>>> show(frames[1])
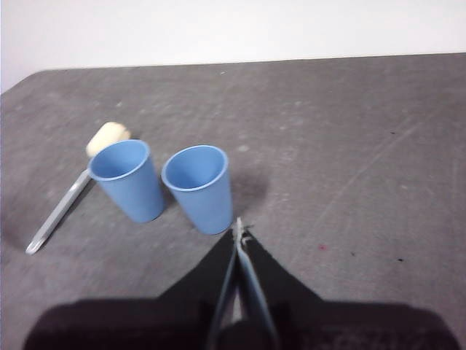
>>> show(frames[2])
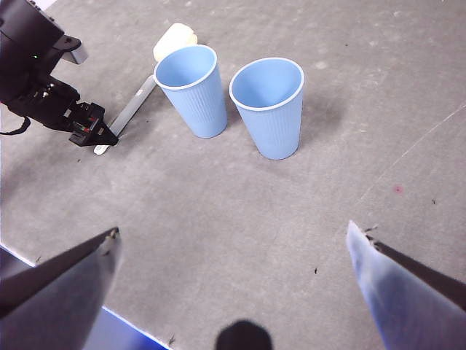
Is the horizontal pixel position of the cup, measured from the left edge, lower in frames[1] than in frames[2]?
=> yes
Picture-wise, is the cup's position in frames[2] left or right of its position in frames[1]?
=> right
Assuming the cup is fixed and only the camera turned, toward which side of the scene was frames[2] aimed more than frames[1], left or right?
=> left
